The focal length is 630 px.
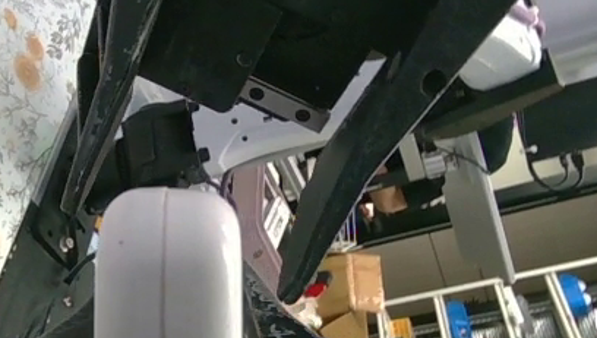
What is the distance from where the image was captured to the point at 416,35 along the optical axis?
201mm

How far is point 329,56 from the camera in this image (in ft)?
0.766

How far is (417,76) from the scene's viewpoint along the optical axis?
19.9 cm

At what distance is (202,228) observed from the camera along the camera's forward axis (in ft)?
0.251

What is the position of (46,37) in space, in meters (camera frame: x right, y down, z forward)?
(-0.273, -0.143, 0.652)

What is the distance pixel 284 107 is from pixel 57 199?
1.294 feet

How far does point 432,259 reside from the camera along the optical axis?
437.8 centimetres

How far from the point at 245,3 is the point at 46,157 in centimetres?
44.4

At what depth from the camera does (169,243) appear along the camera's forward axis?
0.074 meters

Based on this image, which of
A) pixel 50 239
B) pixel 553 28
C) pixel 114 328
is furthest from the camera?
pixel 553 28

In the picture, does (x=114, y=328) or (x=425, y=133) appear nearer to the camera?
(x=114, y=328)

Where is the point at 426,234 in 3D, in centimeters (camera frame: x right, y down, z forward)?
(80.7, 43.2, 425.8)

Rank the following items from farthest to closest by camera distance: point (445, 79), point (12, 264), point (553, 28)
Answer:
point (553, 28)
point (12, 264)
point (445, 79)

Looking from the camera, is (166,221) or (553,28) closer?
(166,221)

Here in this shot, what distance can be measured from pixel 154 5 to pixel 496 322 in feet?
14.527

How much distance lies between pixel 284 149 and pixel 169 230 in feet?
1.623

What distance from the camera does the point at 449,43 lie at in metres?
0.198

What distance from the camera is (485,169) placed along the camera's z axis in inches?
43.14

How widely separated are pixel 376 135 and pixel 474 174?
0.953 meters

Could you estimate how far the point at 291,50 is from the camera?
23.4 cm

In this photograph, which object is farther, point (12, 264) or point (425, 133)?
point (425, 133)

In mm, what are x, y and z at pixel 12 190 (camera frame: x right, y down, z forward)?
(-252, 19, 522)

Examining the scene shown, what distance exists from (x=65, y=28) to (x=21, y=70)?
0.125 m
